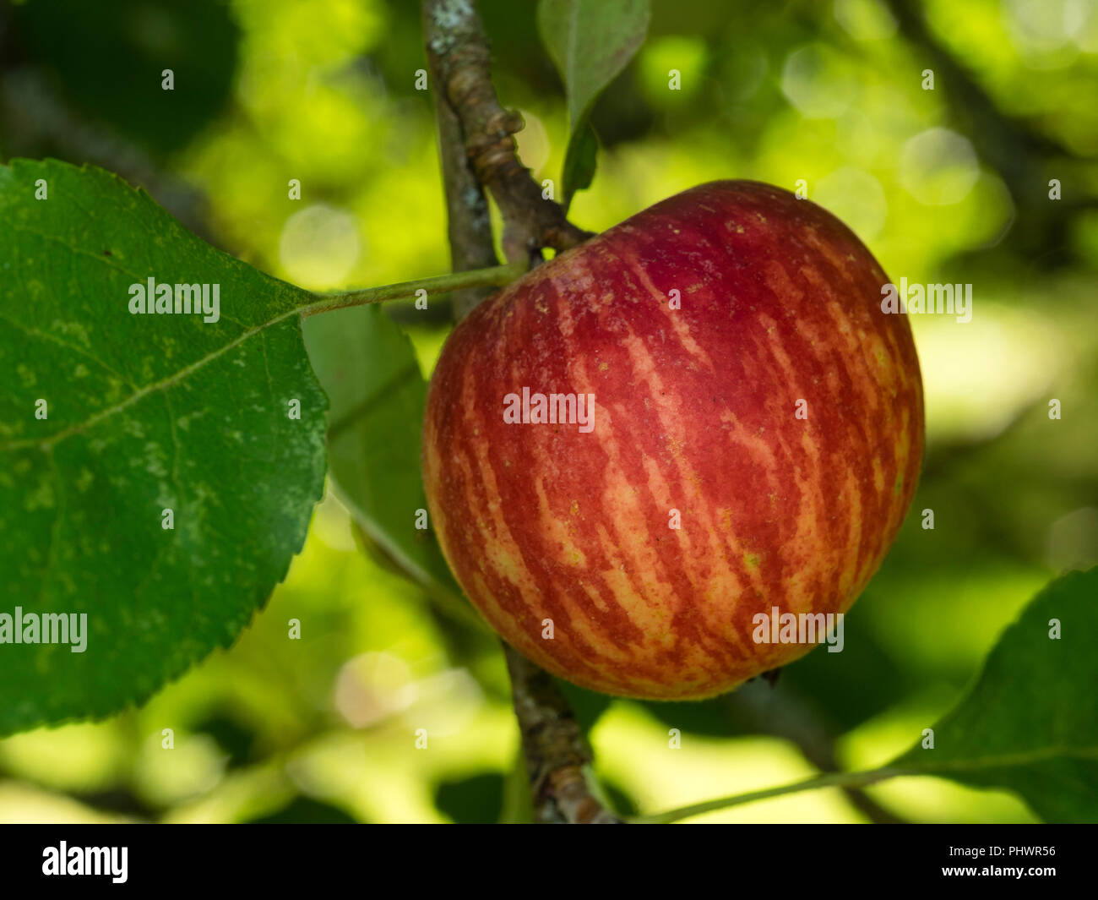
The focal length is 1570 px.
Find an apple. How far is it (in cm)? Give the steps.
Position in the image: (677, 441)
Edges: (502, 634), (857, 243)
Size in the image = √((857 − 502)² + (634 − 243)²) = 528 px
Real size ≈ 7.2 cm
Depth = focal length × real size ÷ size in the image = 1570 × 7.2 ÷ 528 = 21.4 cm
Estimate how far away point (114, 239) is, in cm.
20.3
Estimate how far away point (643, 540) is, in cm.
21.0
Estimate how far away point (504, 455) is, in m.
0.213
